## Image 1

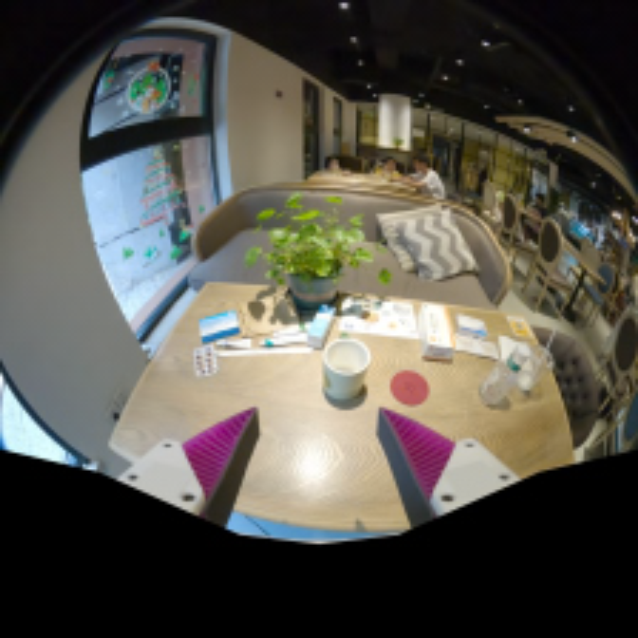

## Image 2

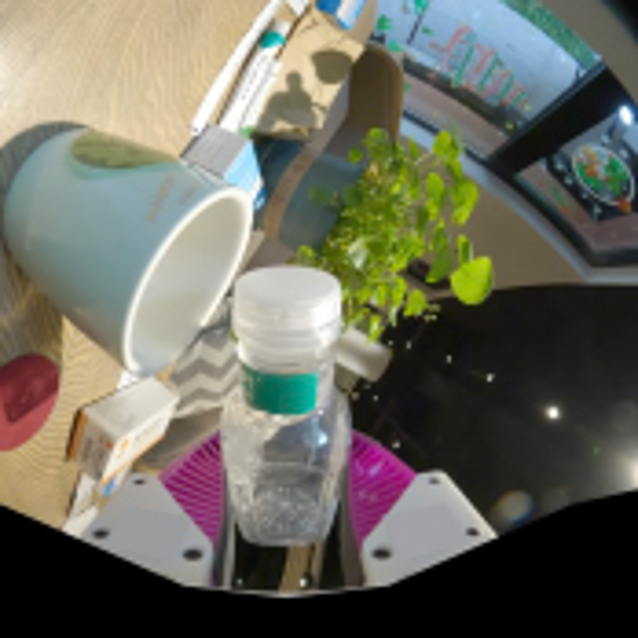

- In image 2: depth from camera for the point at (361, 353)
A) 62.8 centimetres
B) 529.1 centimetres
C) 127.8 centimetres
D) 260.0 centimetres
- B
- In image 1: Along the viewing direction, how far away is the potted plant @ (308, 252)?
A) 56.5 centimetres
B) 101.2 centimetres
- A
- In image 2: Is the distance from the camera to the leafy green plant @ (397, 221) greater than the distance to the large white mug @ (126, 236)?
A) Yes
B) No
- A
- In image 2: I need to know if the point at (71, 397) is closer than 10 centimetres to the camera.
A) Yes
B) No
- B
